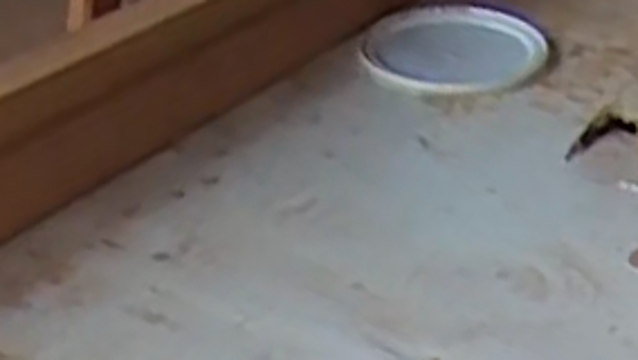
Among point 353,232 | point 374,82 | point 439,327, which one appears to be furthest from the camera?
point 374,82

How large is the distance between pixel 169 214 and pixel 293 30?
28.1cm

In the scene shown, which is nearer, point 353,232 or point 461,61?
point 353,232

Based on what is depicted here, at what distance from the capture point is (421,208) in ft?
3.33

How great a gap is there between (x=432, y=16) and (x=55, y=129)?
459 millimetres

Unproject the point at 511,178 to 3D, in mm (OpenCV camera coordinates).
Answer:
(154, -1, 1054)

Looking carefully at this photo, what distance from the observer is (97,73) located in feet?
3.26

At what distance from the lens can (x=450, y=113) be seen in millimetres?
1173

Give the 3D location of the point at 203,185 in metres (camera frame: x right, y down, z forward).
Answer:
(-0.092, 0.005, 1.064)

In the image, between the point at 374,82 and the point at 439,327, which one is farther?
the point at 374,82

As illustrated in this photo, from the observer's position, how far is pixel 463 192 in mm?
1025

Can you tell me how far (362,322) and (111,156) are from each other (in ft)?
0.93

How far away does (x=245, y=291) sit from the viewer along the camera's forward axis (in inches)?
36.05

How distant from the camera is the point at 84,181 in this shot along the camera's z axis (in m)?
1.04

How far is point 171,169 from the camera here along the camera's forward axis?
42.43 inches

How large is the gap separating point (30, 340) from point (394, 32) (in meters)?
0.57

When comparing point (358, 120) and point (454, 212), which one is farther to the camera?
point (358, 120)

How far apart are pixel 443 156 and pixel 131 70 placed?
25.8cm

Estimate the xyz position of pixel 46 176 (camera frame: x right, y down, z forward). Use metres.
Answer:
(-0.201, -0.002, 1.000)

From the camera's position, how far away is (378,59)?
1.25 m

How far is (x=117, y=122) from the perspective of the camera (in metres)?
1.04

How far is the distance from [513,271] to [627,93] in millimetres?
321

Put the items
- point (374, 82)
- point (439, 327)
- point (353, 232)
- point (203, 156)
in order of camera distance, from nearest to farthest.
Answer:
point (439, 327) → point (353, 232) → point (203, 156) → point (374, 82)
